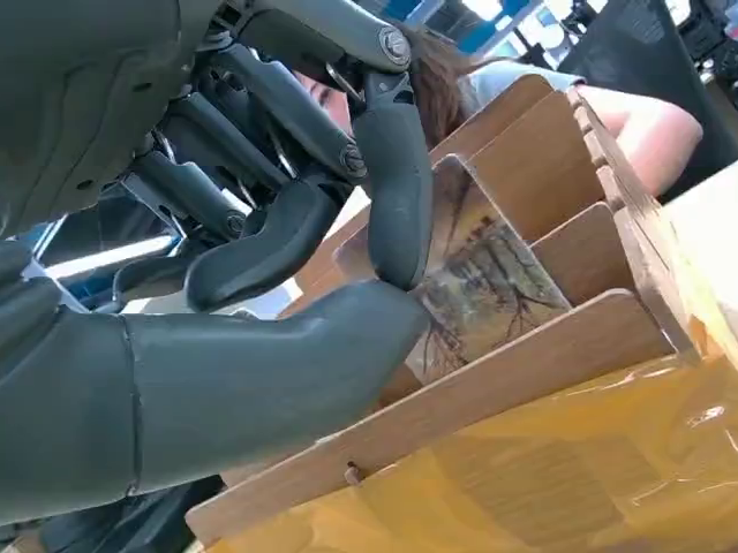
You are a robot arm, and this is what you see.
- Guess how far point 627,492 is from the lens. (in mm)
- ~114 mm
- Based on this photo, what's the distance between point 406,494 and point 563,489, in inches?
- ~1.8 in
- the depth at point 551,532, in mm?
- ~128 mm
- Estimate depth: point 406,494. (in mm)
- ~146 mm
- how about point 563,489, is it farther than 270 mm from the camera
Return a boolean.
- false
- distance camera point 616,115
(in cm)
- ~56.4 cm
